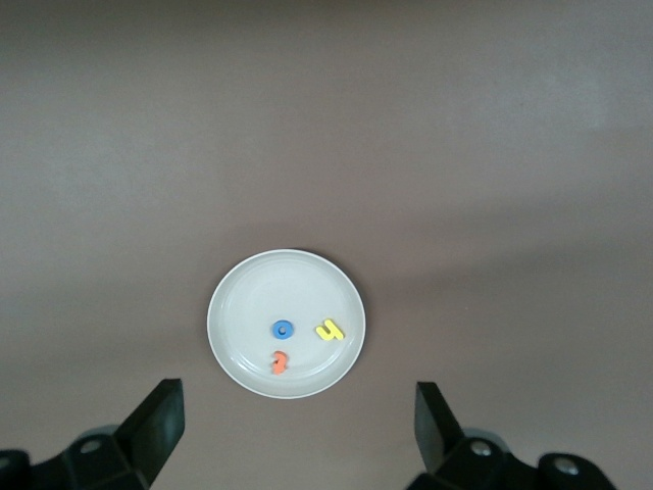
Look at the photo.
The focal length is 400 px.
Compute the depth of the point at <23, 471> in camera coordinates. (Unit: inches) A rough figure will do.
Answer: 4 inches.
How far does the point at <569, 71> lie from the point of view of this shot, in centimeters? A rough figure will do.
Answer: 47 centimeters.
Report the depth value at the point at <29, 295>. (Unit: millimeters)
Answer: 506 millimeters.
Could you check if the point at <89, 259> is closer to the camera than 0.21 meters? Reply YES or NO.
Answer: NO.
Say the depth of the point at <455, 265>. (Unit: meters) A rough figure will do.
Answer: 0.51 meters.
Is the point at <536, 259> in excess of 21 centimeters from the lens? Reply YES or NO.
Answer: YES.
